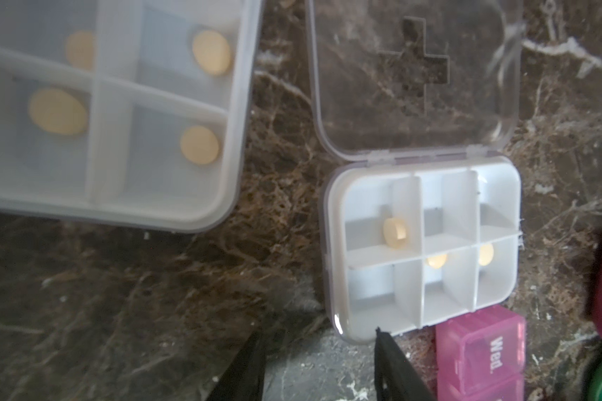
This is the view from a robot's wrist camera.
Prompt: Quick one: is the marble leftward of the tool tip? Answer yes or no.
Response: yes

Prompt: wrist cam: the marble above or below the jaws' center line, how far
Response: up by 0.02 m

